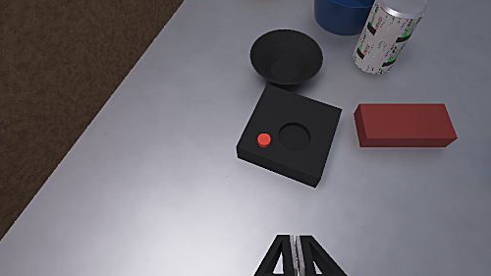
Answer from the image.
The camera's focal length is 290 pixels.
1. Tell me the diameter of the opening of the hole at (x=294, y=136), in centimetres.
4.2
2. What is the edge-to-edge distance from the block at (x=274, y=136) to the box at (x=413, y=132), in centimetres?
2.8
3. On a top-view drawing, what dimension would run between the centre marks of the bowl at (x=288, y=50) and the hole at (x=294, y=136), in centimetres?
13.6
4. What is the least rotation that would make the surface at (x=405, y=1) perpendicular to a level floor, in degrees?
90
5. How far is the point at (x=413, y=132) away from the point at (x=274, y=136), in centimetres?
18.7
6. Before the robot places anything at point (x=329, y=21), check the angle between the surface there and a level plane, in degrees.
82
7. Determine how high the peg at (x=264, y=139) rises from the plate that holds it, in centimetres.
0.8
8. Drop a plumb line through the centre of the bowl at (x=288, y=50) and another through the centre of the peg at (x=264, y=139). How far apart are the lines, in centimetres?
14.8
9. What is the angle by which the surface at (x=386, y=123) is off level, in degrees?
0
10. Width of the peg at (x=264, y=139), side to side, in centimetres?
1.6
